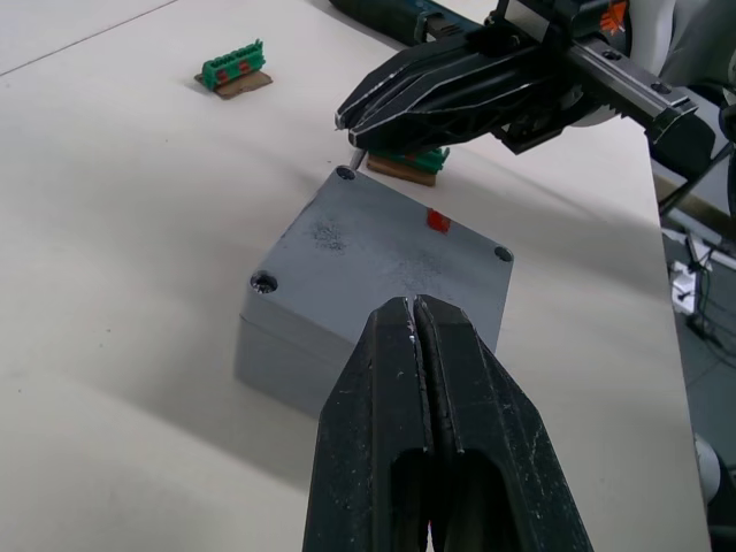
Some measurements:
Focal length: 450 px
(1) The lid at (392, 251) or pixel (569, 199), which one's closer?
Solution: the lid at (392, 251)
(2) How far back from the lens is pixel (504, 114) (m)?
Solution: approximately 0.159 m
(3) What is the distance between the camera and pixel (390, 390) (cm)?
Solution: approximately 6.4 cm
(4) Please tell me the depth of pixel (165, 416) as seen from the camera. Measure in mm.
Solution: approximately 146 mm
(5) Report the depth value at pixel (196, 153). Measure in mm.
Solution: approximately 228 mm
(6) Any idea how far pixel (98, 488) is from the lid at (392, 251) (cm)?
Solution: approximately 11.3 cm
